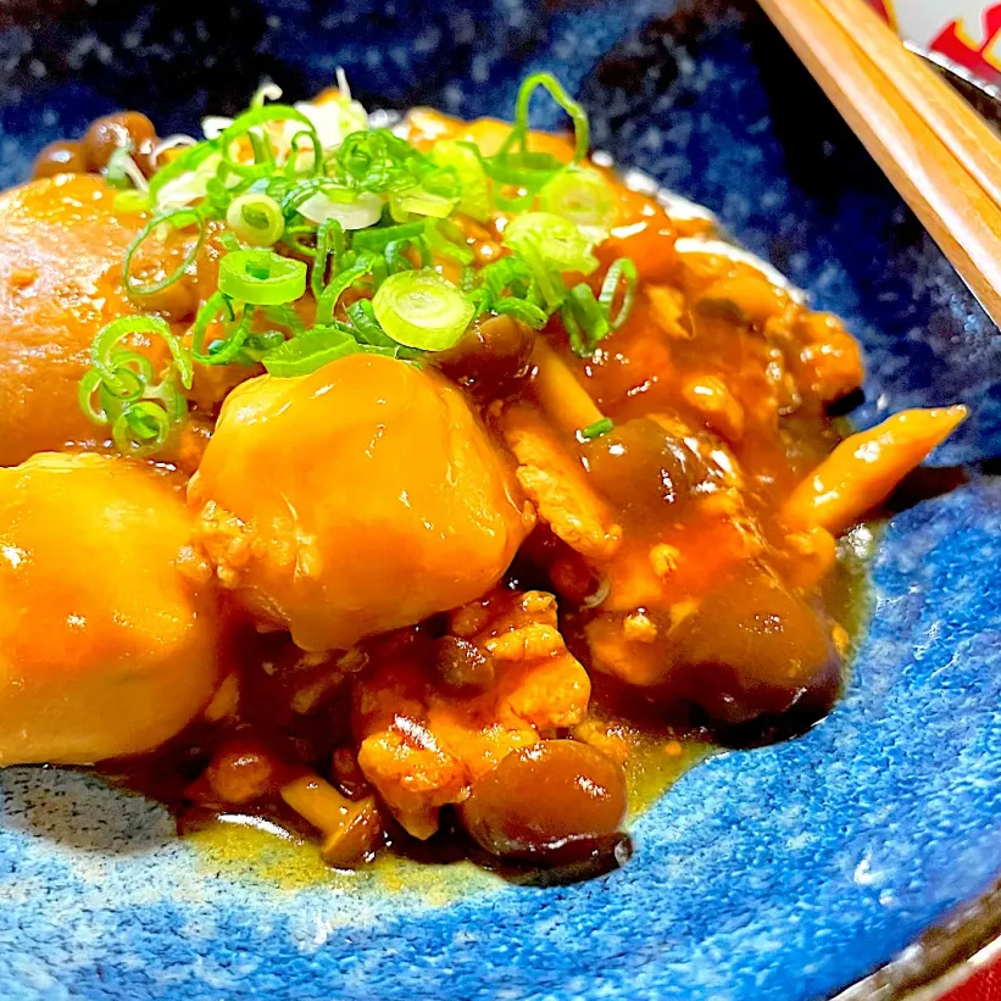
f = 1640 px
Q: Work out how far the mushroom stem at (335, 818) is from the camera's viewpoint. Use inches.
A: 7.7 inches
